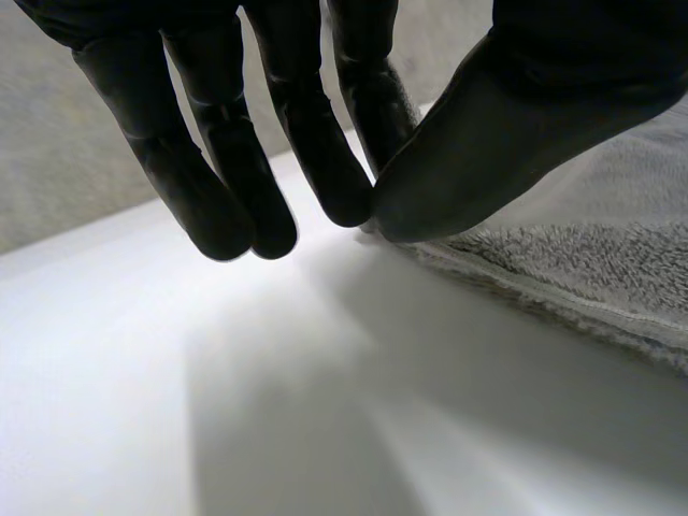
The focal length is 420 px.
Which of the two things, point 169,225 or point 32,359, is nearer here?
point 32,359

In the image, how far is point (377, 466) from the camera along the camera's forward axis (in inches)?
6.82

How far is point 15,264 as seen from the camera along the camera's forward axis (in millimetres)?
541

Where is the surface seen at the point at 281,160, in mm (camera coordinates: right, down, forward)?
(-100, -158, 659)

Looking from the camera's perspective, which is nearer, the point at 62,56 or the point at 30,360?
the point at 30,360

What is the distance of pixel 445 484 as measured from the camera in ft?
0.53

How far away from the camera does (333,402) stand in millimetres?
207

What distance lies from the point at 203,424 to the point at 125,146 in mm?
534

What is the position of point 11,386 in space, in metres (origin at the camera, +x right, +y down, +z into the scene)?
(-0.232, 0.087, 0.291)

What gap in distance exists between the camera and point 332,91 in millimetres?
692

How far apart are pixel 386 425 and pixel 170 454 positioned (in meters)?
0.10

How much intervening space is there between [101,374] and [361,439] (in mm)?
187

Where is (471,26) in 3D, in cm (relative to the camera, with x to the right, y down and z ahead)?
(22.3, -41.7, 74.1)

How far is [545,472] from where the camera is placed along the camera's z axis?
158 millimetres

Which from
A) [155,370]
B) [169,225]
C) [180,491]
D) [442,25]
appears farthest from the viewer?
[442,25]

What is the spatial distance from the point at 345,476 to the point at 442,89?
73.7 centimetres

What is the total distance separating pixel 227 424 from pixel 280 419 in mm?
28

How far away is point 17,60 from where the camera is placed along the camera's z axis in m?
0.54

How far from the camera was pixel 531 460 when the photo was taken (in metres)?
0.16

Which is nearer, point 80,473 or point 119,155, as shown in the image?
point 80,473

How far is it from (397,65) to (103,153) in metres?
0.49

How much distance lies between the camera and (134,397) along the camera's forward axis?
244 mm

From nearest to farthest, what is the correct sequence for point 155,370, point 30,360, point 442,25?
point 155,370 < point 30,360 < point 442,25
